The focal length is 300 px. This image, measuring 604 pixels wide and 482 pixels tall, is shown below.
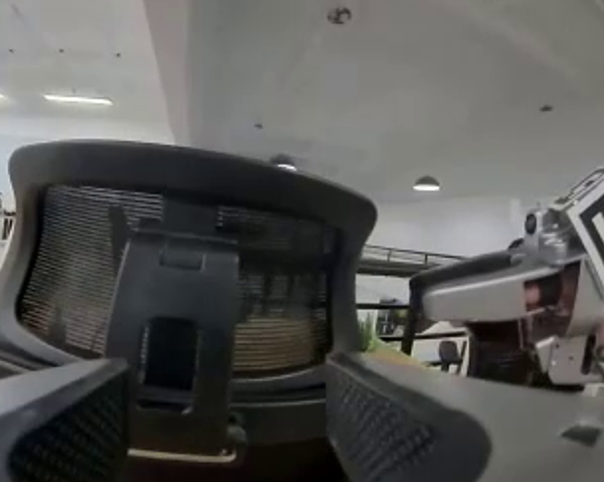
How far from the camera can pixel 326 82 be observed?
4.034 metres

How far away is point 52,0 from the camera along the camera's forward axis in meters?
2.021

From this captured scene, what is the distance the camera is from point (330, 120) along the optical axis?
527.1cm

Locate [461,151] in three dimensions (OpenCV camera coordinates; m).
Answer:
(3.146, -1.637, 5.664)

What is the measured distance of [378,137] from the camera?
5.850 m

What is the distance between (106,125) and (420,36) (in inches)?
190.08

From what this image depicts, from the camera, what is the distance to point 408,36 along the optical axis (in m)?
2.973

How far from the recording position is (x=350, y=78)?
3905 mm

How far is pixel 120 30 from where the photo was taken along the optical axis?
2881 millimetres

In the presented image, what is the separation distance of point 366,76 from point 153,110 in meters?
3.612

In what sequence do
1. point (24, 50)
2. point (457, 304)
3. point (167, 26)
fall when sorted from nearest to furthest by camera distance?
point (457, 304) → point (167, 26) → point (24, 50)

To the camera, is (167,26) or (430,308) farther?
(167,26)

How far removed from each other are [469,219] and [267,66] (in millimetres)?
5096

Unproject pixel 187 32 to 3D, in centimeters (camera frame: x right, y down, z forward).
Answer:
(-56.8, -116.6, 134.6)

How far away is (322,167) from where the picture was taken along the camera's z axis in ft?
21.639

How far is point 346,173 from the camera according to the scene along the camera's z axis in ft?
22.554

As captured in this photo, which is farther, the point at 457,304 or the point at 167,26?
the point at 167,26

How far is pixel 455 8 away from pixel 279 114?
330.0cm

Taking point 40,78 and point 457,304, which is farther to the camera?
point 40,78

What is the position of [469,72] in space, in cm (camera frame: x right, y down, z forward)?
(225.4, -205.0, 348.0)

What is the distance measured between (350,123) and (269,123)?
1500 millimetres

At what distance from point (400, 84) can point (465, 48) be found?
107.7 cm

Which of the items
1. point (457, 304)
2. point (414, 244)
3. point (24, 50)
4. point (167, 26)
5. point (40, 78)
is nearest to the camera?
point (457, 304)
